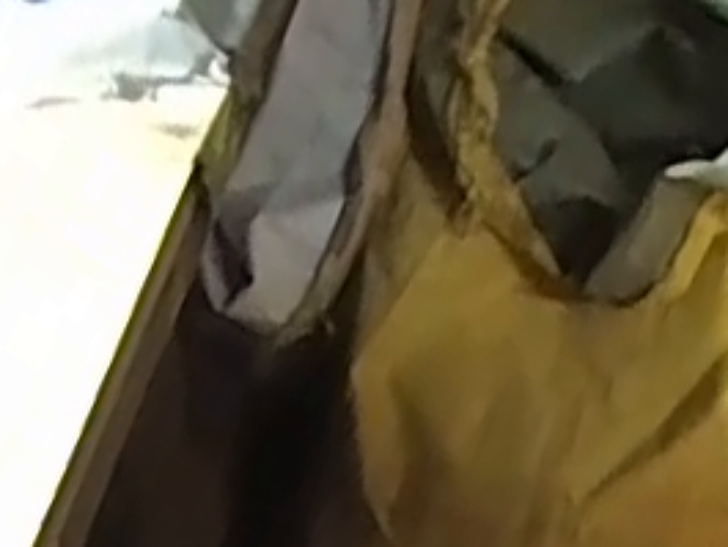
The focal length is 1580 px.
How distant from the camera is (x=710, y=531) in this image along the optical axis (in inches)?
34.72

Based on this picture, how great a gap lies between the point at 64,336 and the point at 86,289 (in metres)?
0.016

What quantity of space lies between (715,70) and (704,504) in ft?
1.013

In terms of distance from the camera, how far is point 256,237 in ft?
2.786

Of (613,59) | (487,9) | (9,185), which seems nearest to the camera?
(9,185)

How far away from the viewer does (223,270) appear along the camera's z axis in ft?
2.748

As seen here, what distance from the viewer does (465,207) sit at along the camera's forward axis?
0.887m

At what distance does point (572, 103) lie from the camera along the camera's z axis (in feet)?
3.270

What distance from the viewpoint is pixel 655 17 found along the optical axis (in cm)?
98.7

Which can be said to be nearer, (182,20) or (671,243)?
(182,20)

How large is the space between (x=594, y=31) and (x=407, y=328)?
0.799 feet

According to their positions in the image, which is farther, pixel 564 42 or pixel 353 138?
pixel 564 42

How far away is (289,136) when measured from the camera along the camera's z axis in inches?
33.58

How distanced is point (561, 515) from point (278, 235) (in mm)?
228

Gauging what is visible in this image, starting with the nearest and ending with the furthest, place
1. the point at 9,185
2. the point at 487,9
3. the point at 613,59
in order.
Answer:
the point at 9,185
the point at 487,9
the point at 613,59

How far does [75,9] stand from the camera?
1.553 feet

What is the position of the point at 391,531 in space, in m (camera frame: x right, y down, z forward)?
(0.016, 0.152, 0.924)

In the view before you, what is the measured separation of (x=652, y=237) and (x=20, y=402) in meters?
0.496

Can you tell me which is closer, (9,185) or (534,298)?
(9,185)

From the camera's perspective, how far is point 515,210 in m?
0.887

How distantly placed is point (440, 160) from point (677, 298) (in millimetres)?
156

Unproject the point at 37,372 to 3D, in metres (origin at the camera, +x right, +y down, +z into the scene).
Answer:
(-0.091, 0.028, 0.444)

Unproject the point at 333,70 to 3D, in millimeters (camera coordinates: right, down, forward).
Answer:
(-16, -109, 857)
